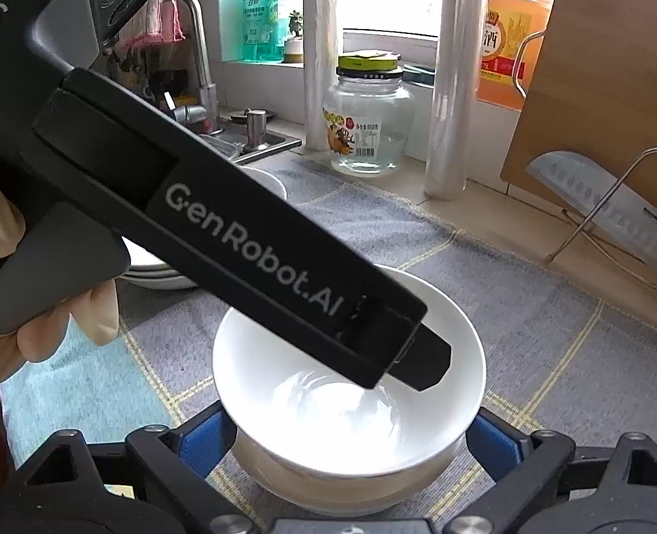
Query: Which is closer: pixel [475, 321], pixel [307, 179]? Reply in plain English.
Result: Pixel [475, 321], by the look of it.
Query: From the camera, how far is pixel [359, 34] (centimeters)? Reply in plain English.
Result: About 66.4 centimeters from the camera.
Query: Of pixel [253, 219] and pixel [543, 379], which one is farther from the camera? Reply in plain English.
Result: The farther one is pixel [543, 379].
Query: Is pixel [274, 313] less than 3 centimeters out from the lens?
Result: Nope.
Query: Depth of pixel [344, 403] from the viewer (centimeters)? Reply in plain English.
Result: About 16.2 centimeters from the camera.
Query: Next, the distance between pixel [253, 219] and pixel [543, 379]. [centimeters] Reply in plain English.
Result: The distance is about 25.0 centimeters.
